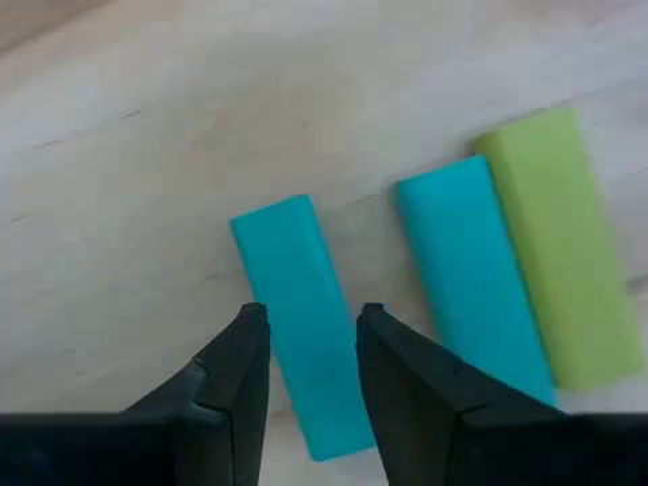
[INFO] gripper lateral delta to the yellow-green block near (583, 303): Right 7 centimeters
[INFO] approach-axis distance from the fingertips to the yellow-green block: 1 centimeter
